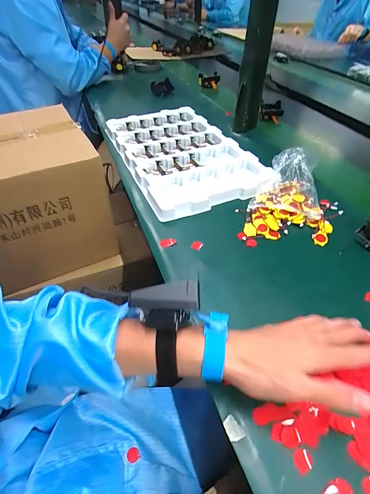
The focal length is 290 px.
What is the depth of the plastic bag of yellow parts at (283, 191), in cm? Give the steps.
Opposite edges: (301, 148), (246, 238)
Actual size ≈ 17.8 cm
Apparent size = sqrt((301 - 246)^2 + (238 - 148)^2) = 105 px
Distance = focal length * actual size / apparent size = 290 * 17.8 / 105 = 49.2 cm
